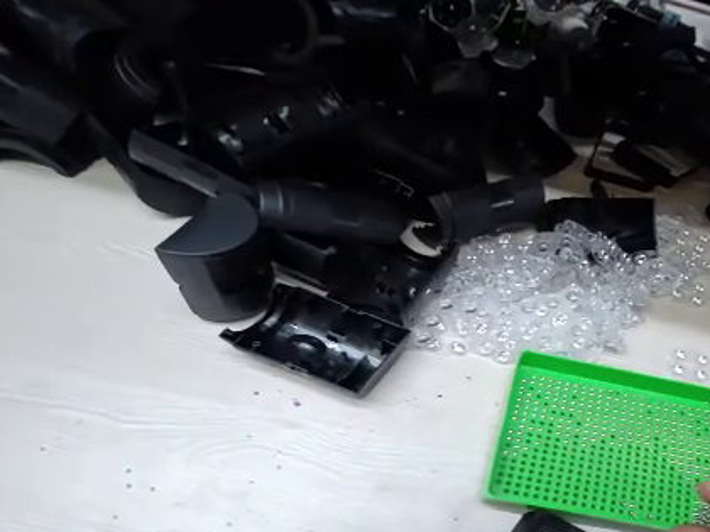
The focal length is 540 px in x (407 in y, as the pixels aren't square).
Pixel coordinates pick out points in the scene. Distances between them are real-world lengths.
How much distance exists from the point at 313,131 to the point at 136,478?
0.36 meters

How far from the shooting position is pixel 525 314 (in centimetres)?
42.2

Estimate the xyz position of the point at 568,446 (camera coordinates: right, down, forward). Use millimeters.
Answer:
(150, 169, 342)

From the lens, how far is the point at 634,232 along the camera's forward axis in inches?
19.96

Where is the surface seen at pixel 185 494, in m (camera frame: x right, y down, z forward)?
(-0.109, 0.193, 0.345)

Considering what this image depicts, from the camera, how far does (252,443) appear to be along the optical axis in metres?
0.37

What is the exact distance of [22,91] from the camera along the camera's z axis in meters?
0.54

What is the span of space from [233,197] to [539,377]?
26.4cm

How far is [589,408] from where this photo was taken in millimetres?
365

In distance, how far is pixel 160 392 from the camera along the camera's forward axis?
40.6 cm

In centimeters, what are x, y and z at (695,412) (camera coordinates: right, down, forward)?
(26.5, 14.7, 35.6)

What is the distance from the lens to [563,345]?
39.7 cm

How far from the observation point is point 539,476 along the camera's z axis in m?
0.33

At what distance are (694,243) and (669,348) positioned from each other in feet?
0.59

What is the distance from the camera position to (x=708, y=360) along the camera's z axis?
1.343ft

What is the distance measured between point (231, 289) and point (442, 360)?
166 millimetres
